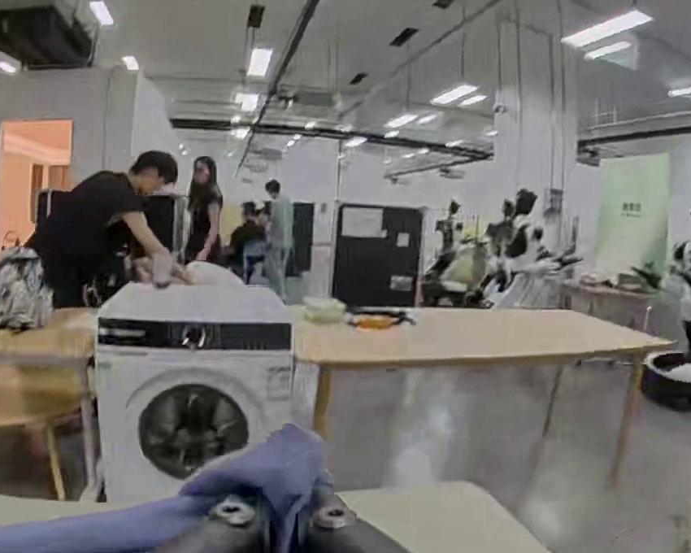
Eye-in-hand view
Does the gap between the lens and the point at 349,303 exceed 20ft?
(1) No
(2) Yes
1
Does the gap between the lens and the point at 175,82 exceed 10ft?
(1) Yes
(2) No
1
Does the gap between the lens and the point at 356,163 exceed 20ft?
(1) Yes
(2) No
1
Does the gap between the lens and the point at 543,348 exceed 3ft?
(1) No
(2) Yes
2
